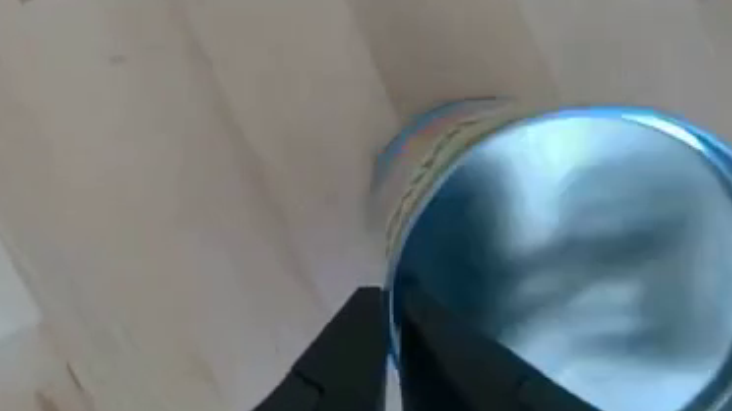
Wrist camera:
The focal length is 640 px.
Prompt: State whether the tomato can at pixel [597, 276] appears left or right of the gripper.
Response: Right.

